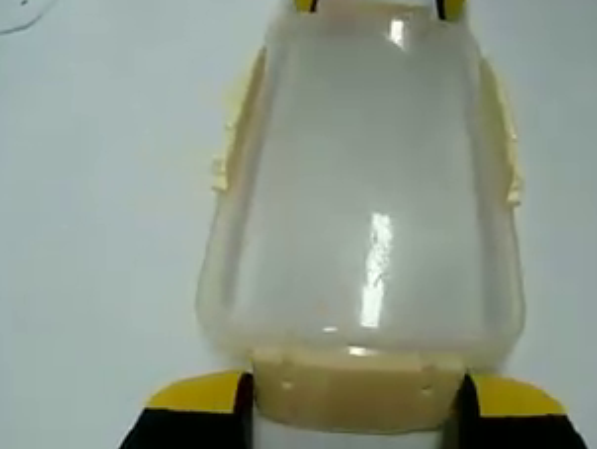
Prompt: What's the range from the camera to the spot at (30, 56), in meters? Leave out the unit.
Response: 0.247

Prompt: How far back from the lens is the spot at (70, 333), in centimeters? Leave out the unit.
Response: 14.6

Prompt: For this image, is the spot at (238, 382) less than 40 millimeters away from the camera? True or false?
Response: False.

